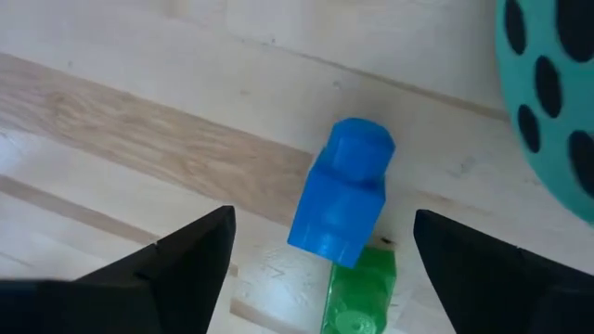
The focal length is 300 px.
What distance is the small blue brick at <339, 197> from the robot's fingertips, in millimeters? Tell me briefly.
Measured from the fingertips, the small blue brick at <339, 197> is 13 millimeters away.
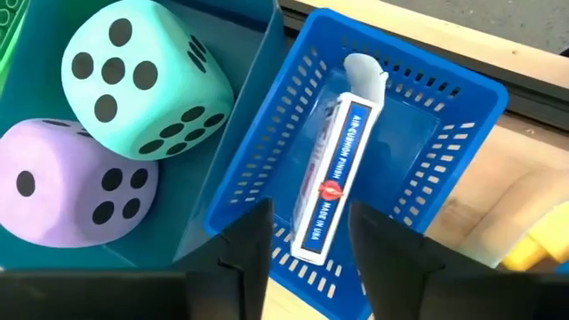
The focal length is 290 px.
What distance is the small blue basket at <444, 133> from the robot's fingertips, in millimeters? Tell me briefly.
Measured from the fingertips, the small blue basket at <444, 133> is 120 millimeters away.
